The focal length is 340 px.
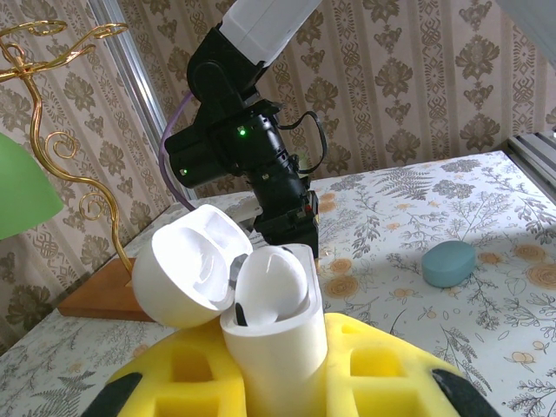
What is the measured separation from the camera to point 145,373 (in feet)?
0.204

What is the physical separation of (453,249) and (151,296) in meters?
0.360

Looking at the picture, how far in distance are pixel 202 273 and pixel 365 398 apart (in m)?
0.039

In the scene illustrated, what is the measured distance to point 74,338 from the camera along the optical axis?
440mm

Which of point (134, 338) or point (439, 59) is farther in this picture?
point (439, 59)

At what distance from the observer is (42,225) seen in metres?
0.539

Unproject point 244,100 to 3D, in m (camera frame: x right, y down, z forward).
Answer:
(-0.037, -0.110, 0.341)

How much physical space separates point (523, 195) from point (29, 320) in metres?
0.731

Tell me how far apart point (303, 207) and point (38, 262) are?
442 millimetres

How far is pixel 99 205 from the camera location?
0.640 meters

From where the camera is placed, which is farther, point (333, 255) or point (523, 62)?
point (523, 62)

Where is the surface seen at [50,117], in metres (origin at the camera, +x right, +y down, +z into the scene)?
(-0.397, -0.157, 0.577)

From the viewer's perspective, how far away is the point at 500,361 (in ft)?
0.850

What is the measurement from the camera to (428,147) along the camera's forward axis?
676mm

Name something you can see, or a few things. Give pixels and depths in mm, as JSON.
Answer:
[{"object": "white charging case", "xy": [274, 335], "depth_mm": 60}]

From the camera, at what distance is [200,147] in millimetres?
377

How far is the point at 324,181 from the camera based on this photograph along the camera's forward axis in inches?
27.23
